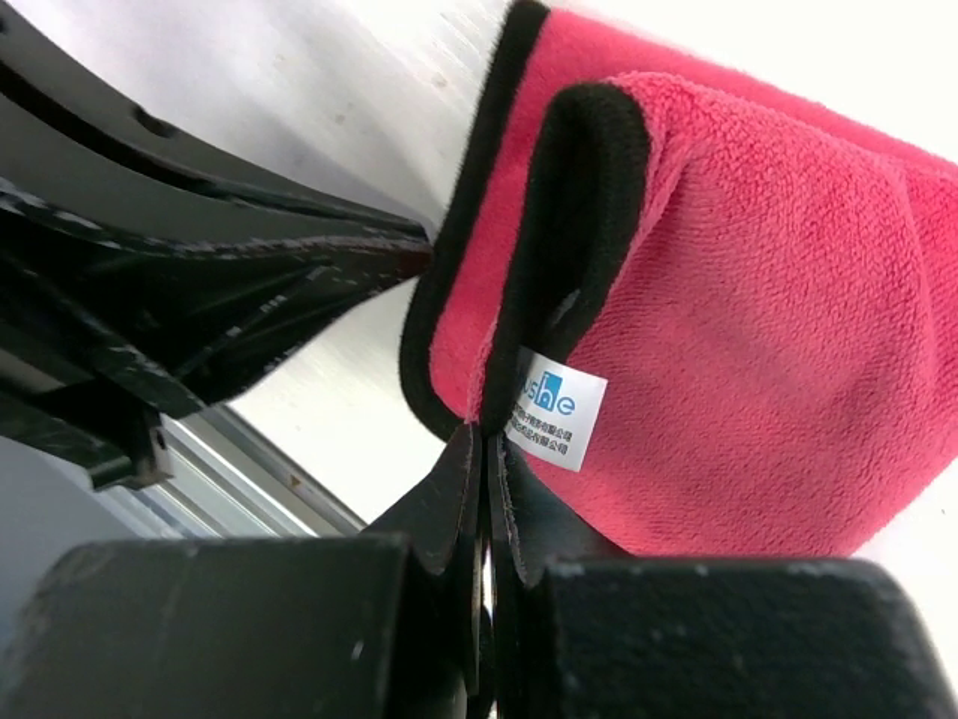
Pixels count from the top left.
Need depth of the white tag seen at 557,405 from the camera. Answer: Approximately 121 mm.
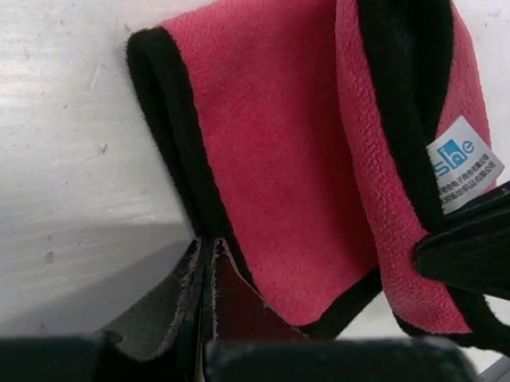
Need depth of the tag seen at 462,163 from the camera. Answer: Approximately 124 mm.
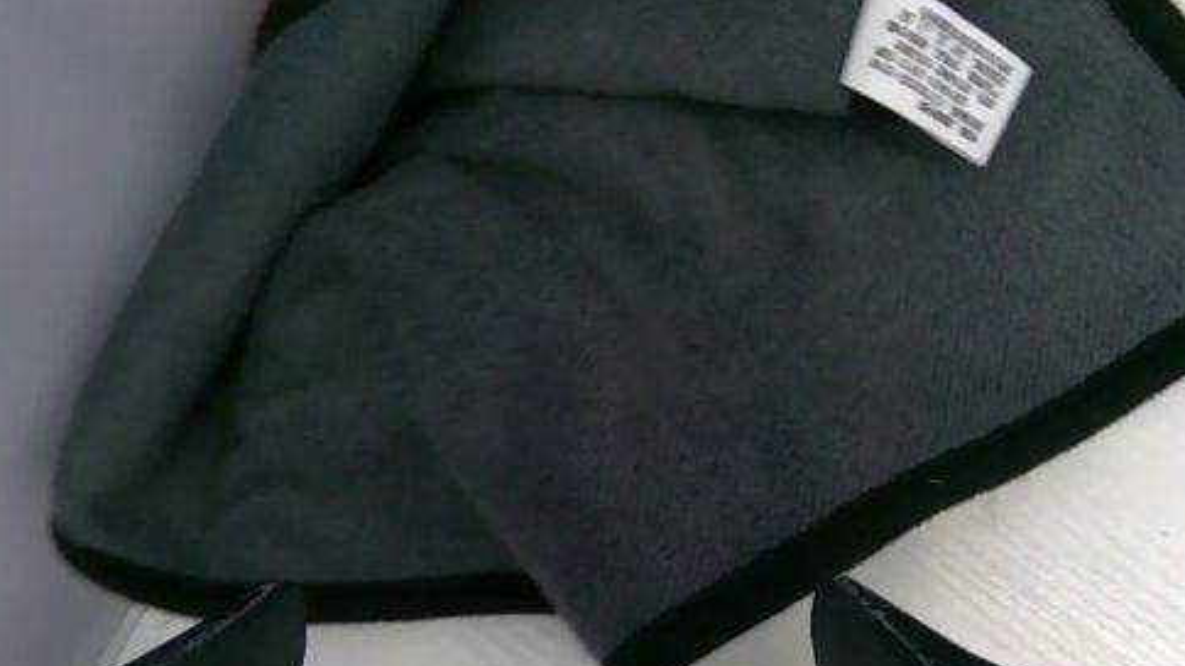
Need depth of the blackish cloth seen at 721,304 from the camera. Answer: Approximately 192 mm.
